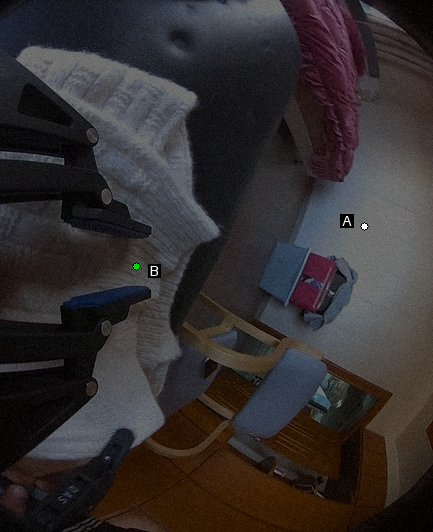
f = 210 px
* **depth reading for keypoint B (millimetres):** 151
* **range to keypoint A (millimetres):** 1619
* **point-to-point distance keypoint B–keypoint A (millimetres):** 2349
